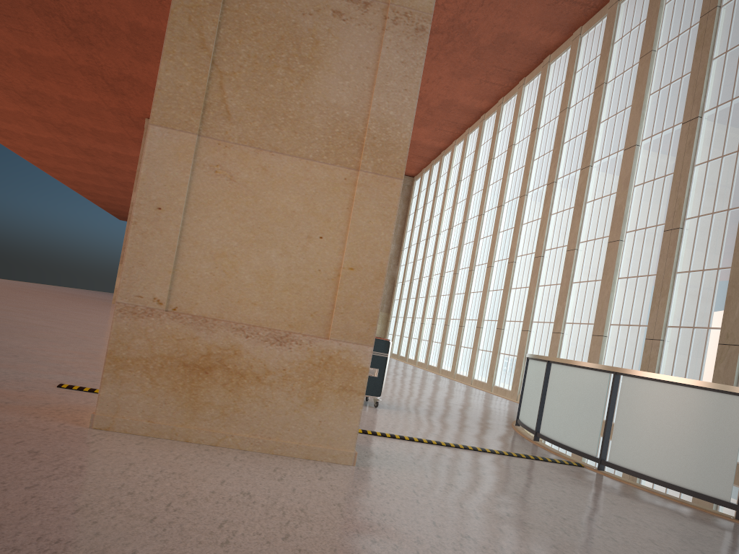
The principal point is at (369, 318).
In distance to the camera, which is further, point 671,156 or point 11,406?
point 671,156

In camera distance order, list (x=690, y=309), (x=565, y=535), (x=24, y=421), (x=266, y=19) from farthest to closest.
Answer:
(x=690, y=309) > (x=266, y=19) > (x=24, y=421) > (x=565, y=535)

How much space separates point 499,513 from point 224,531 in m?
3.16

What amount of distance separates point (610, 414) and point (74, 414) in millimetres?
8160

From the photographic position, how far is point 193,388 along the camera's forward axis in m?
7.41

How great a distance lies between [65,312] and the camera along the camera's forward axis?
29679mm

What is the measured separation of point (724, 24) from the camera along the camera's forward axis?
19.5 metres

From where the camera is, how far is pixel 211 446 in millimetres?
7398

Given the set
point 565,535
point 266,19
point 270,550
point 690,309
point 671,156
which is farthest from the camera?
point 671,156

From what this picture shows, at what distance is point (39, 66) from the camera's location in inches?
1942

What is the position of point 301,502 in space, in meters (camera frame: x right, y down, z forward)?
(-0.62, 1.66, 5.77)

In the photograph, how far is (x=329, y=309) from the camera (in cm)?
768

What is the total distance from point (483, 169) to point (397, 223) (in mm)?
22096

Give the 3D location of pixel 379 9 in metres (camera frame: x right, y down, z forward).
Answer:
(0.13, -3.76, 7.74)

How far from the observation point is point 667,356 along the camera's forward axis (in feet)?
63.4

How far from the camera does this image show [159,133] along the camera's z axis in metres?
7.31

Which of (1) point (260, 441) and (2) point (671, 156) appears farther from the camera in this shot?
(2) point (671, 156)

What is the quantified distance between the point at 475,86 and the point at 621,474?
86.3ft

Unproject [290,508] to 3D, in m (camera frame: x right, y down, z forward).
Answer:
(-0.69, 1.64, 5.54)

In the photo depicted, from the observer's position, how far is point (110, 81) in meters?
49.9

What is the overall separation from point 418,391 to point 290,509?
15.3 m

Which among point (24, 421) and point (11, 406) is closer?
point (24, 421)

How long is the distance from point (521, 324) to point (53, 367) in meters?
23.2
